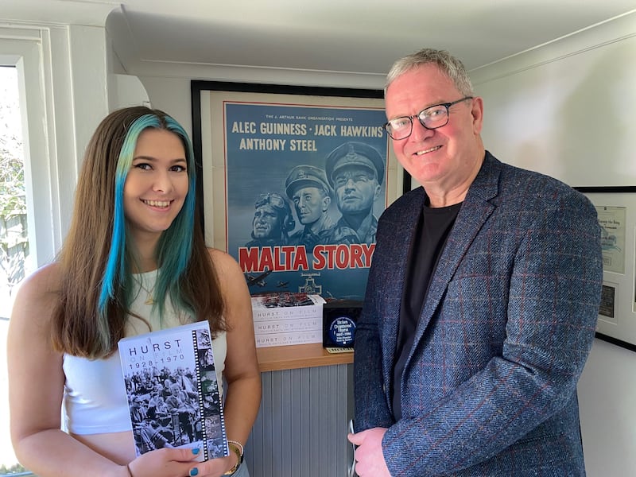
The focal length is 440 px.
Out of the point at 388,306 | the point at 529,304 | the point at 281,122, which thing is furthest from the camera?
the point at 281,122

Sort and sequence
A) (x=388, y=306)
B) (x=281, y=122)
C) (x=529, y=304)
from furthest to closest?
(x=281, y=122) > (x=388, y=306) > (x=529, y=304)

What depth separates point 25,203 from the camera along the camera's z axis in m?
1.33

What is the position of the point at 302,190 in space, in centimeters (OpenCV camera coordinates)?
(-7, -22, 199)

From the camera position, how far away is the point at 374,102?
2.05 metres

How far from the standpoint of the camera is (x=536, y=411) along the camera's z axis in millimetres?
862

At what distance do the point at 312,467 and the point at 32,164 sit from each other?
131 cm

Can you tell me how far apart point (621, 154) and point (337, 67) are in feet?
3.59

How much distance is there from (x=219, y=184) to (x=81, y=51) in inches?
30.1

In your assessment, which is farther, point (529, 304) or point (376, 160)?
point (376, 160)

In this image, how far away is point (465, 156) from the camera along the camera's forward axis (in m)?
1.04

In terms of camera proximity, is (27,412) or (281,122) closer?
(27,412)

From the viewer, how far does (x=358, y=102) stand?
2.04m

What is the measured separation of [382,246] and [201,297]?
53 centimetres

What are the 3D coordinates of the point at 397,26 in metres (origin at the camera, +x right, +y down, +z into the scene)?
(0.25, -0.66, 1.37)

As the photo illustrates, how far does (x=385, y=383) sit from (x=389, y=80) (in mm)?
789

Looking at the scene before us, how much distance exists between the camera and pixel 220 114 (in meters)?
1.88

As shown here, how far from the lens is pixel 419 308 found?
3.62ft

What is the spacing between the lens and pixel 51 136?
1.27m

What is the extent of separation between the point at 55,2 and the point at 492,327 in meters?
1.37

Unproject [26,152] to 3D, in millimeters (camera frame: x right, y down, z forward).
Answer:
(-849, -251, 1278)

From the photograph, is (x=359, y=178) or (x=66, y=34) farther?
(x=359, y=178)

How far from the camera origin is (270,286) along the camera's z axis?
1990 mm
